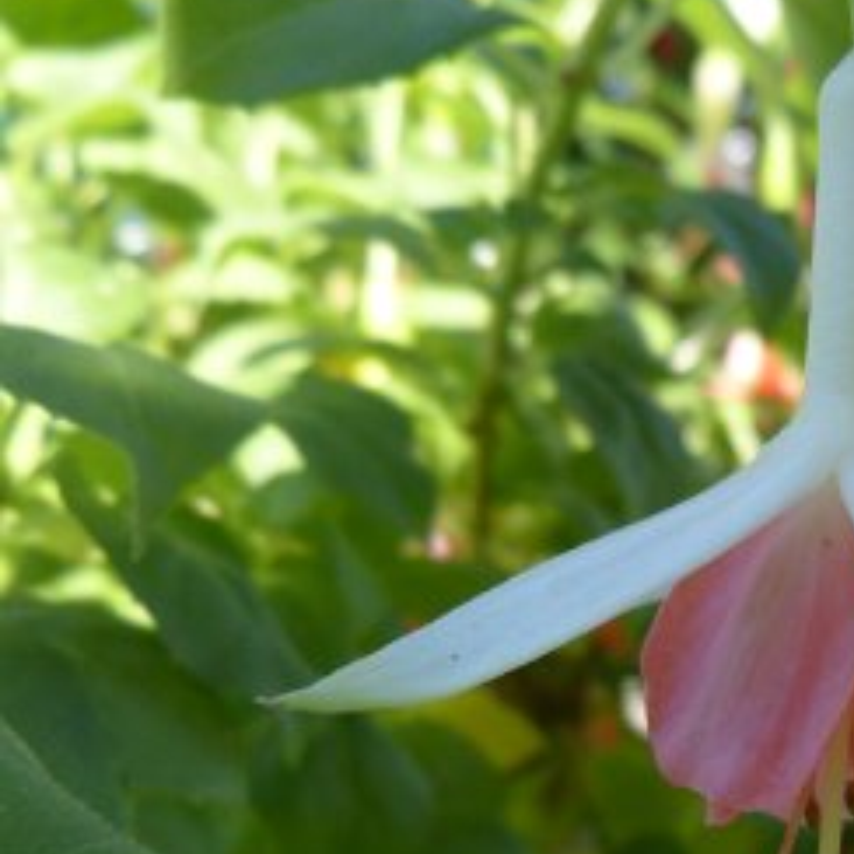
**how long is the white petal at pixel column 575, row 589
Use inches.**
1.2

